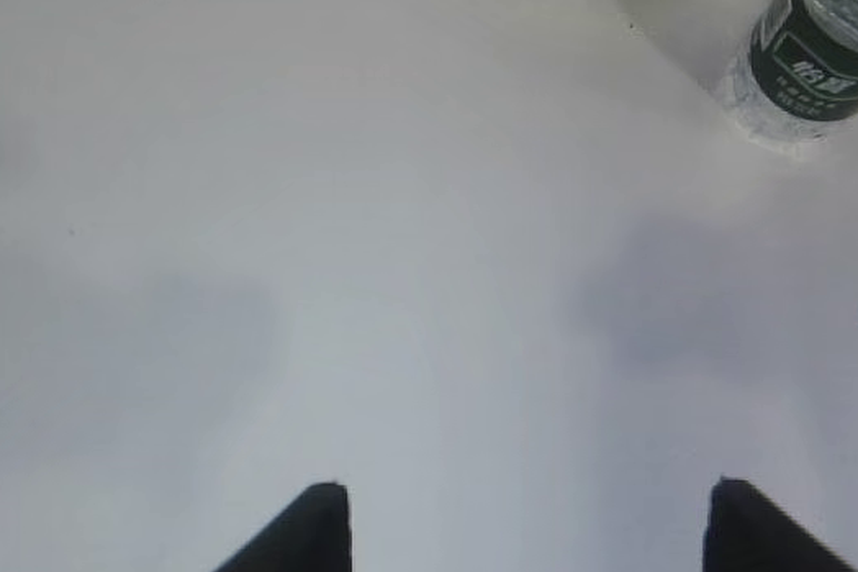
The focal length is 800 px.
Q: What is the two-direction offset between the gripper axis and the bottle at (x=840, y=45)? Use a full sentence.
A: It's 11.4 cm to the right and 6.3 cm up in the gripper's frame.
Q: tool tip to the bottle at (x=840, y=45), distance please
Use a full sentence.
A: From the end effector fingertips to the bottle at (x=840, y=45) it is 24.6 cm.
